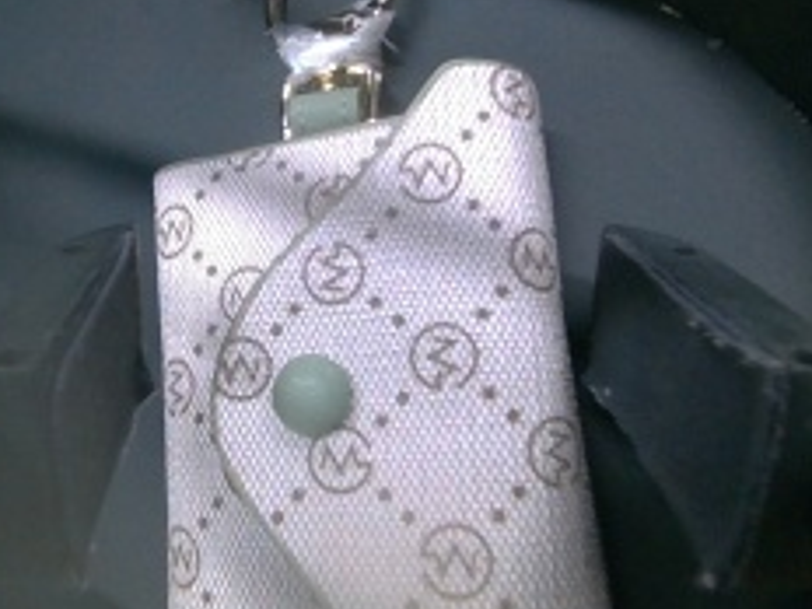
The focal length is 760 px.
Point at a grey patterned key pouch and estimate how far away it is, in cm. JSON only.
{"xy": [379, 516], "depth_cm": 9.4}
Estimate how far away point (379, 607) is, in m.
0.092
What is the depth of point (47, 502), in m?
0.069
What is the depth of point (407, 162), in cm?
10.5
